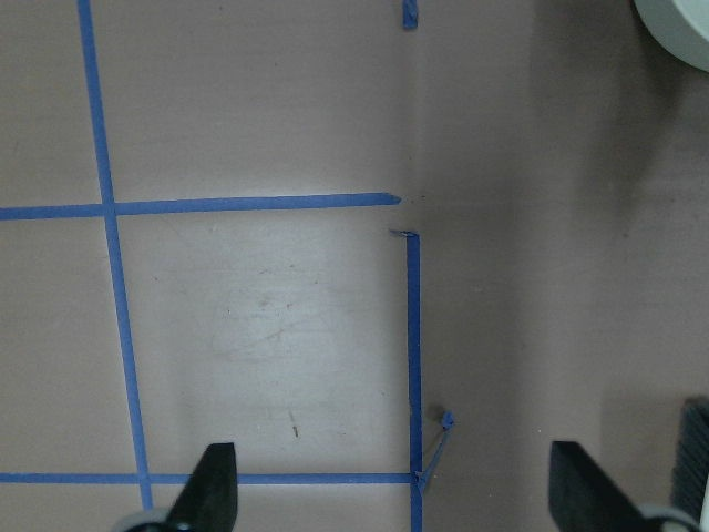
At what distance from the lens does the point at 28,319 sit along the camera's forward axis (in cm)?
43.4

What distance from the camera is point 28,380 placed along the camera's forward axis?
44.5cm

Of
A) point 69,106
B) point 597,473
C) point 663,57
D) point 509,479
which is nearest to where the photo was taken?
point 597,473

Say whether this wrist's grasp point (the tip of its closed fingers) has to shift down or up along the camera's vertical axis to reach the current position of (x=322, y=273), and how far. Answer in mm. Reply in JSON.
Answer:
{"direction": "up", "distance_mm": 54}

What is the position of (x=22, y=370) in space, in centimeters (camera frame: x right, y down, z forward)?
(-29.0, 8.9, 44.3)

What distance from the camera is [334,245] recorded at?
406mm

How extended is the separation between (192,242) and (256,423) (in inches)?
6.44

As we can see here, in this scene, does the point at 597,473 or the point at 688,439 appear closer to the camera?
the point at 597,473

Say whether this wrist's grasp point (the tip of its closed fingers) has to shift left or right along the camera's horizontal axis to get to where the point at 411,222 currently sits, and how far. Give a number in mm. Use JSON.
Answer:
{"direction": "right", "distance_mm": 30}

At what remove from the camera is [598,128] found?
378 mm

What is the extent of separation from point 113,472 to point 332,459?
0.649 feet

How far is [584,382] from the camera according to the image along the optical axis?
416mm

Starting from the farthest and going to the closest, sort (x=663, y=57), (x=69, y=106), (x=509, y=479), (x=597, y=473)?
(x=509, y=479) → (x=69, y=106) → (x=663, y=57) → (x=597, y=473)

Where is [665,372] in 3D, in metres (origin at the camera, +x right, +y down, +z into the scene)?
(0.247, 0.084, 0.411)

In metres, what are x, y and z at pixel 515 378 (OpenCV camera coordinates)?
(0.129, 0.090, 0.419)

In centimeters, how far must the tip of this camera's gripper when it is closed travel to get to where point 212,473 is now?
6.0

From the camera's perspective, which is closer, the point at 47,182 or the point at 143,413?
the point at 47,182

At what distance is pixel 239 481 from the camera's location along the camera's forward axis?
1.483ft

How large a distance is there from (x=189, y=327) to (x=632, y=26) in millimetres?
405

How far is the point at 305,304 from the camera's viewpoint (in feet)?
1.37

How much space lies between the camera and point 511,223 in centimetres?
39.5

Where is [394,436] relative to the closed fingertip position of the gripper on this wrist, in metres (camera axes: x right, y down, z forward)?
(0.019, 0.085, 0.275)

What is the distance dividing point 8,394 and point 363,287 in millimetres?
327

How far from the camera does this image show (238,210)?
40.5cm

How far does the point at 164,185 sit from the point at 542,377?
339 millimetres

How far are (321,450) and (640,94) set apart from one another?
37.5 centimetres
